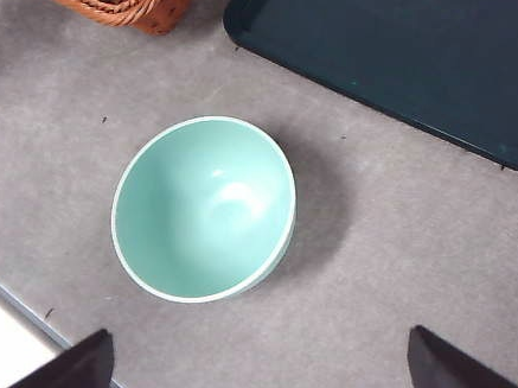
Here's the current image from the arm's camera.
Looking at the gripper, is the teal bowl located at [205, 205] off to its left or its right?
left

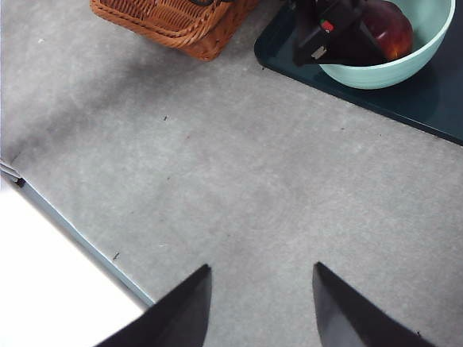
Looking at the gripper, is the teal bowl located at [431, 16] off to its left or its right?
right

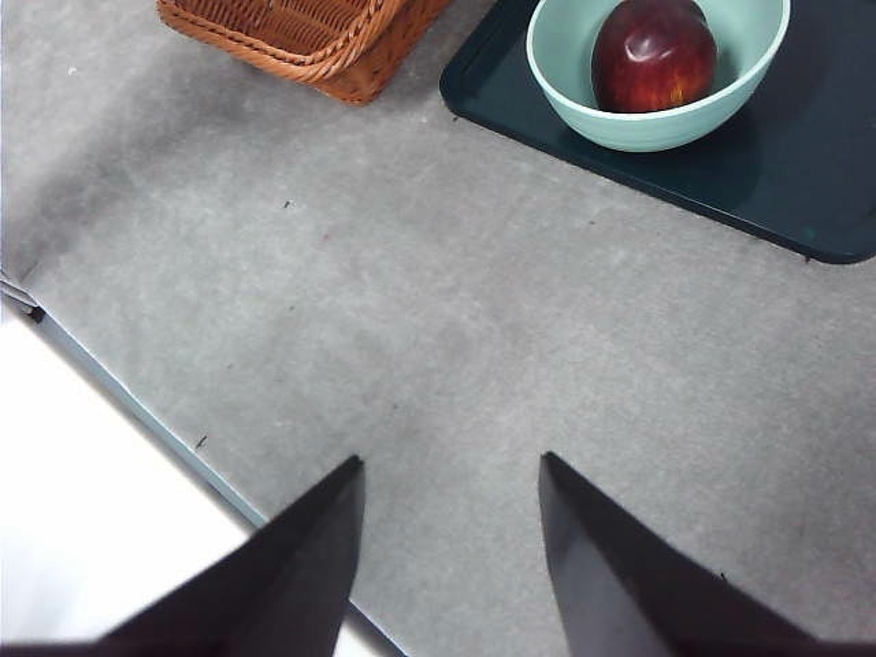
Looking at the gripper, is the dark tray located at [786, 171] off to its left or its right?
right

